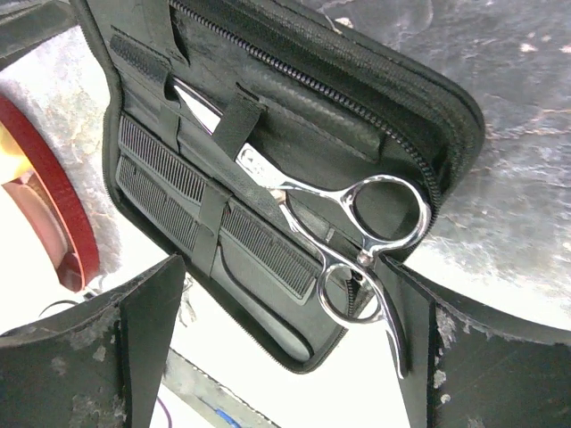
- Say the depth of the surface at 370,262.
- 5.9 inches.
- Work out which of the surface at 244,85 and the case at 357,116 is closer to the camera.
- The case at 357,116.
- Please compute the straight-line distance between the case at 357,116 and the surface at 500,407.
- 3.6 inches.
